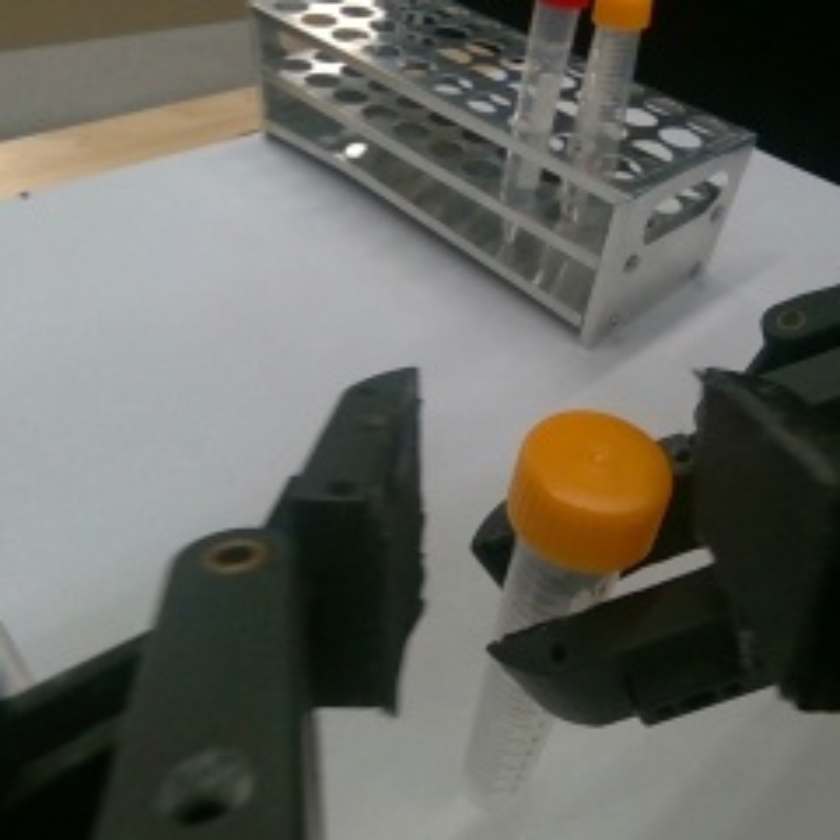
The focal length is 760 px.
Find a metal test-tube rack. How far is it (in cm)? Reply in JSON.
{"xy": [386, 71], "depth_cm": 34.7}
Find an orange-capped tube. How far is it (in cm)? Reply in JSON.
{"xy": [593, 477], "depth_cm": 10.0}
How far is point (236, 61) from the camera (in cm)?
225.5
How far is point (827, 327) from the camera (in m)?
0.135
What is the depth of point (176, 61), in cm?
219.9
